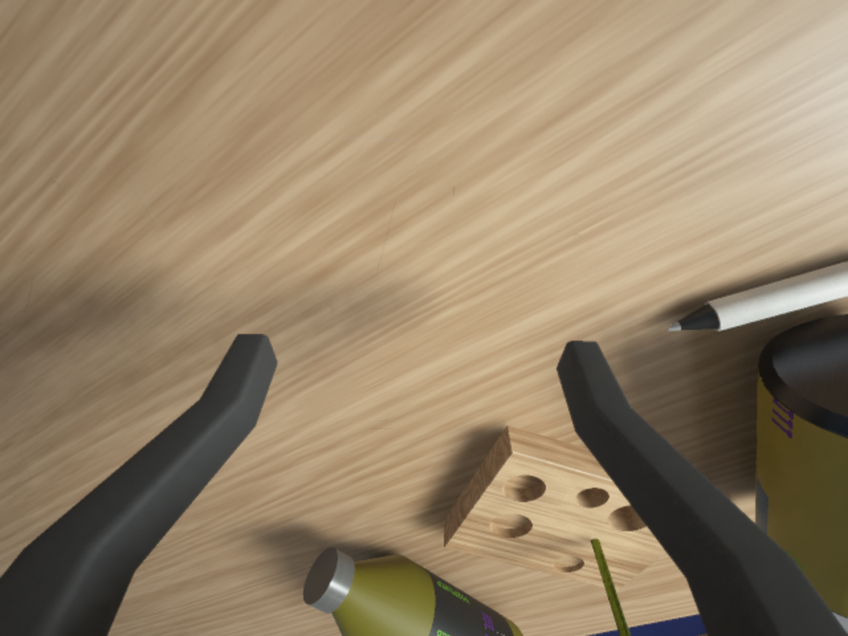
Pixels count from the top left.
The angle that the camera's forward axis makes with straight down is 31 deg.
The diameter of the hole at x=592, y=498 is 0.7 inches.
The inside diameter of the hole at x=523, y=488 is 0.9 inches.
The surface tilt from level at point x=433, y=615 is 78 deg.
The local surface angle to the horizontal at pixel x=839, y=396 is 90 deg.
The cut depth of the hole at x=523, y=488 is 0.3 inches.
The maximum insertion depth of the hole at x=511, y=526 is 0.2 inches.
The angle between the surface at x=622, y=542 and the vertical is 90 deg.
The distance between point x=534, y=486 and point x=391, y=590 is 4.2 inches.
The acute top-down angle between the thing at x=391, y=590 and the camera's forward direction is 48 deg.
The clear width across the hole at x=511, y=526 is 0.9 inches.
